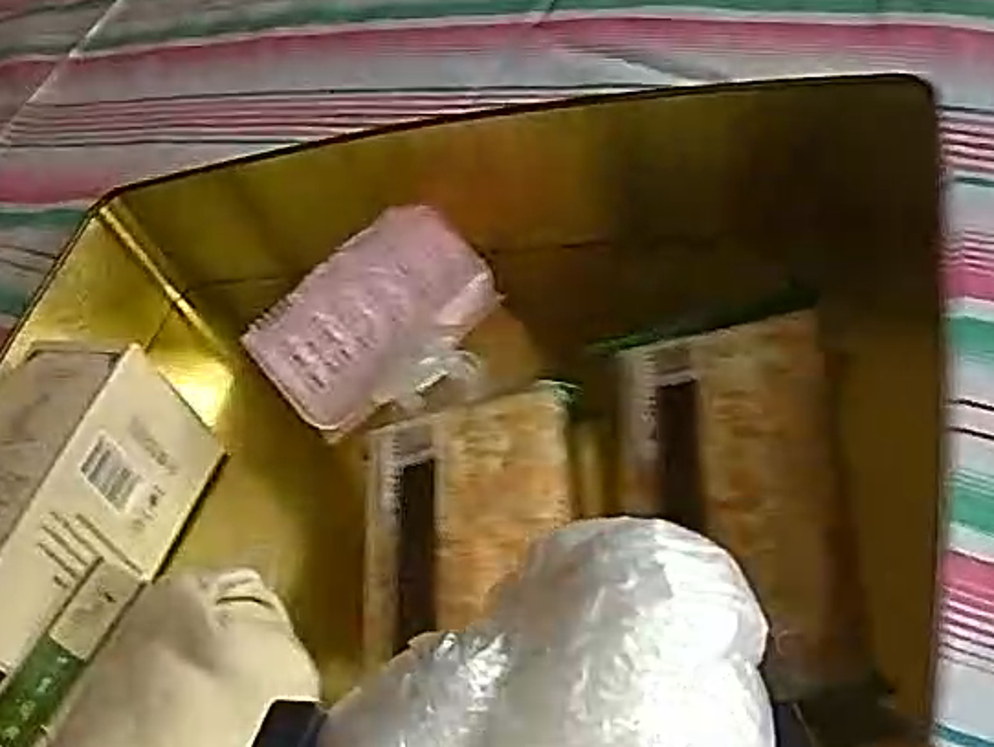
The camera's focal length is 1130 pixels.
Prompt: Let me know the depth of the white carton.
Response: 290 mm from the camera.

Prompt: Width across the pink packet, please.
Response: That'd be about 66 mm.

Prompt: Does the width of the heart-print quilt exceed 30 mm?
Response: I can't find the heart-print quilt in this picture.

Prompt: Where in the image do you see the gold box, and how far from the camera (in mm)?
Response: 739,195, 290 mm

